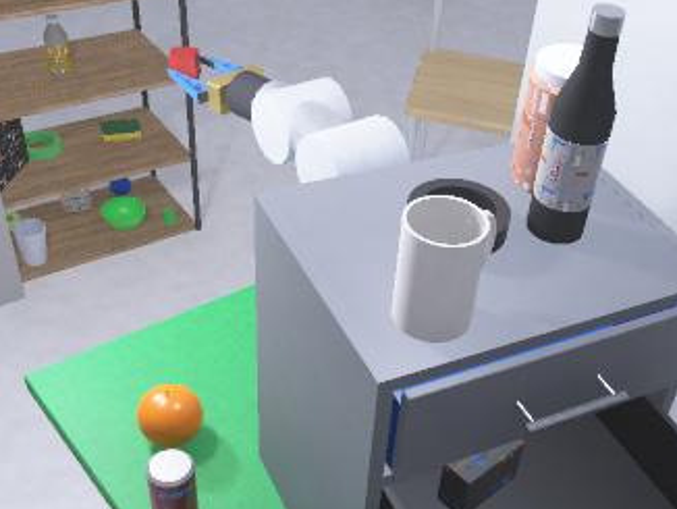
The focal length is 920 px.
1. Of the mug located at <439, 269> and point <181, 483>, which one is farther from the camera?
point <181, 483>
2. Let me know the depth of the can located at <173, 499>. [mm]
1031 millimetres
3. How far from the camera would you say point <592, 308> is? [mm]
851 millimetres
4. Estimate depth: point <171, 456>. [mm]
1045 millimetres
